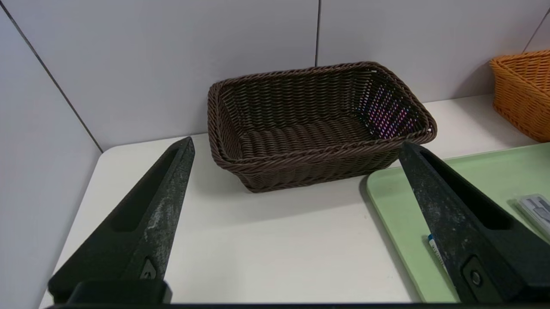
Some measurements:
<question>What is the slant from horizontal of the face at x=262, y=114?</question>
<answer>82 degrees</answer>
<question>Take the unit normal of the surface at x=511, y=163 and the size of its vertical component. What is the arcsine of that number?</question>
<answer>89 degrees</answer>
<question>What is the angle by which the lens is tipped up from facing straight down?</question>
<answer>46 degrees</answer>
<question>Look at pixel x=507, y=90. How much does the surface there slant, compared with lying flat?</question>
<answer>68 degrees</answer>
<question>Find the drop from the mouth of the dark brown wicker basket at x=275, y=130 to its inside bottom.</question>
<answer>3.7 in</answer>
